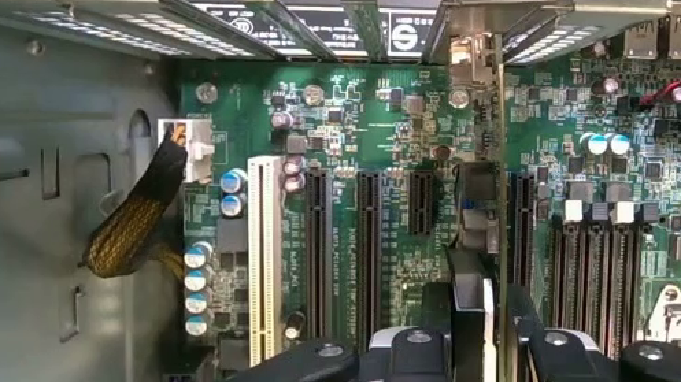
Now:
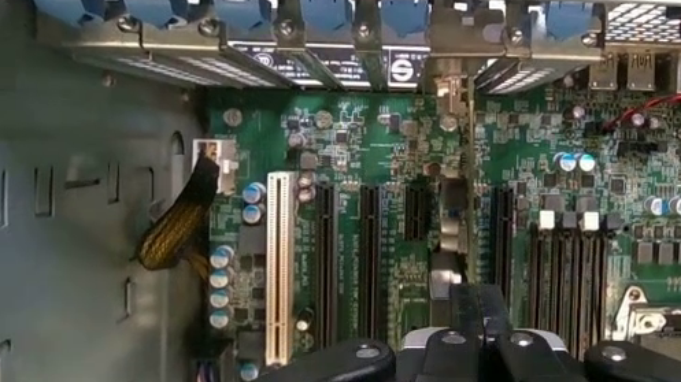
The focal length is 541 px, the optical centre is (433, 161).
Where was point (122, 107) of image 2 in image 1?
[60, 81]
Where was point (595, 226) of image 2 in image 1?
[629, 218]
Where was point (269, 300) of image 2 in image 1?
[252, 304]
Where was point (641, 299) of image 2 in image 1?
[679, 299]
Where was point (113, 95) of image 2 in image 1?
[46, 65]
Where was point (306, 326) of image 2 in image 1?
[296, 333]
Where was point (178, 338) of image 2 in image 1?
[149, 347]
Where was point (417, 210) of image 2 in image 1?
[423, 199]
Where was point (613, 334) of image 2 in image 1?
[646, 338]
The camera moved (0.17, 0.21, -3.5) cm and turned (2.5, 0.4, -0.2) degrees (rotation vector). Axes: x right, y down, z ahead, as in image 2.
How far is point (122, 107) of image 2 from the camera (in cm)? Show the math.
In image 1: (60, 81)
Lens distortion: small
With the camera's turn undone = (60, 81) rotated by (-2.5, -0.4, 0.2) degrees = (57, 103)
Parallax in x = 57 − 122 = -65 px
Pixels from centre = 57 − 433 = -376 px
Depth = (focal length × move right − pixels from centre × move ahead) / parallax = (541 × 0.17 − (-376) × (-3.5)) / (-65) = (91.97 − 1316) / (-65) = -1224.03 / (-65) = 18.8 cm
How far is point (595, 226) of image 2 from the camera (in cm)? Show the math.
In image 1: (629, 218)
Lens distortion: small
With the camera's turn undone = (629, 218) rotated by (-2.5, -0.4, 0.2) degrees = (626, 243)
Parallax in x = 626 − 595 = 31 px
Pixels from centre = 626 − 433 = 193 px
Depth = (focal length × move right − pixels from centre × move ahead) / parallax = (541 × 0.17 − 193 × (-3.5)) / 31 = (91.97 − (-675.5)) / 31 = 767.47 / 31 = 24.8 cm
